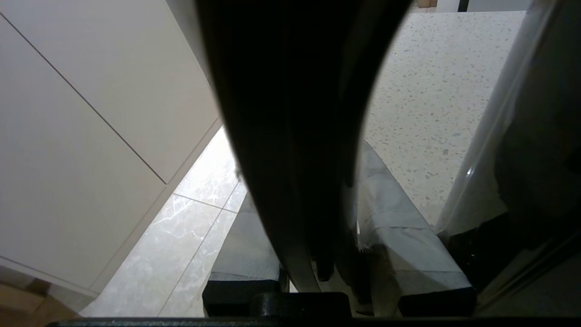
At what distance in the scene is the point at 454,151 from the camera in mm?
247
